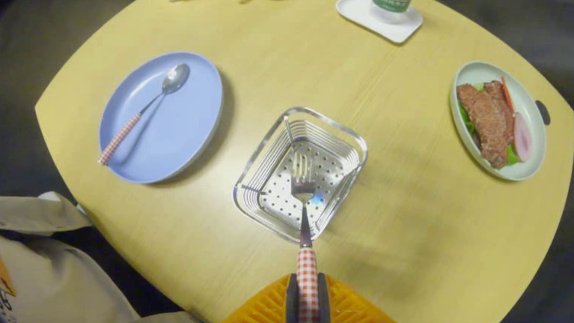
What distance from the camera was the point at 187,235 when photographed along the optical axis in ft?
0.939

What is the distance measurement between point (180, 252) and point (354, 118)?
301 mm

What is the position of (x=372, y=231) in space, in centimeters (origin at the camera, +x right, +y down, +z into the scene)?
(9.9, 9.4, 26.3)

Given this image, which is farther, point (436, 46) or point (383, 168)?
point (436, 46)

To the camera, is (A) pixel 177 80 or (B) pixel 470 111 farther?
(A) pixel 177 80

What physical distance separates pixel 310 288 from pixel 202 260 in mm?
212

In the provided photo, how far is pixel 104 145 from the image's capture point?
0.985 feet

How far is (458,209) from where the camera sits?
25.5 cm

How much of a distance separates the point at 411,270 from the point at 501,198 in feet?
0.598

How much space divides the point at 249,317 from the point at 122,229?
321 millimetres

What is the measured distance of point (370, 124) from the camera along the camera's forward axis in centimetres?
29.2

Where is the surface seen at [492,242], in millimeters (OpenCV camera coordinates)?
(287, 125, 236)

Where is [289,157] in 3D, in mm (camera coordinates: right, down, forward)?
(2, -6, 277)

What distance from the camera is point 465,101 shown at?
25.5 centimetres

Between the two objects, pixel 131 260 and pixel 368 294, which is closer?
pixel 368 294

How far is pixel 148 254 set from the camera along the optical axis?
0.288 m

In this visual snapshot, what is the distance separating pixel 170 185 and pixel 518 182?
0.514 meters

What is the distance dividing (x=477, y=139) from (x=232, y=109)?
32.9 centimetres

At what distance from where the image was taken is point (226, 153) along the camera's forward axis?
30.3 centimetres

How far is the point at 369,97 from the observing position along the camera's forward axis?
0.985ft

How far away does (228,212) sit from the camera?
0.286 meters
